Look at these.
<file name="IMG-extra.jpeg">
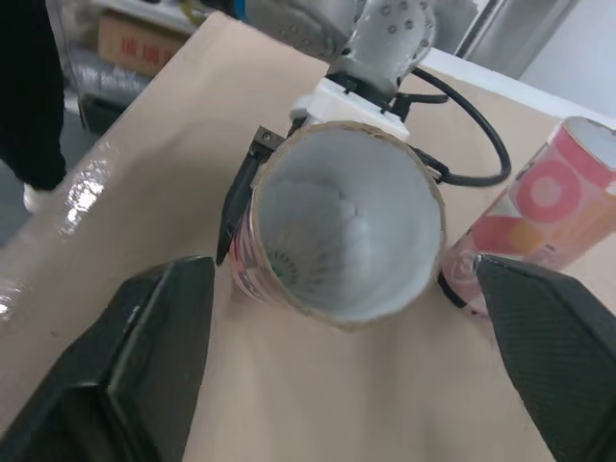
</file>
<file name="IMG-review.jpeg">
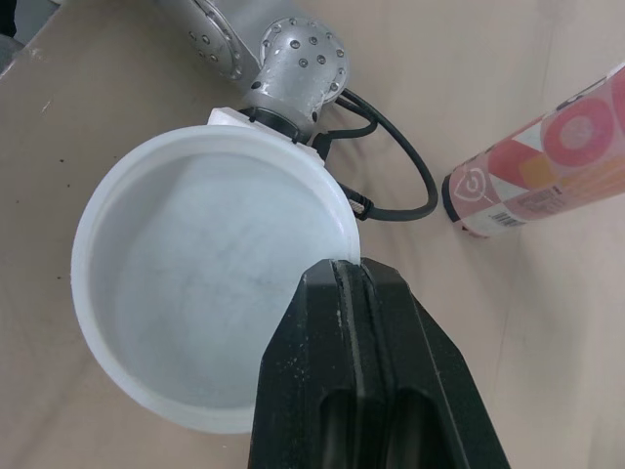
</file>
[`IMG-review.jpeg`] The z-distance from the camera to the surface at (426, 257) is 11 in.
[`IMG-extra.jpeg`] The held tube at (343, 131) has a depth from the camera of 6 in.
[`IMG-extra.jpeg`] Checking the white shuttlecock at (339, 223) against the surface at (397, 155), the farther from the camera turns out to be the white shuttlecock at (339, 223).
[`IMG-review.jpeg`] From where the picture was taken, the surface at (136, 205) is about 4 in away.
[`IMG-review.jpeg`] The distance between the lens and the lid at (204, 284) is 4 in.
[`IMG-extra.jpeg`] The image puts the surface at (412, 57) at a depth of 9 in.
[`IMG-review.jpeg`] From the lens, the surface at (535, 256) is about 13 in away.
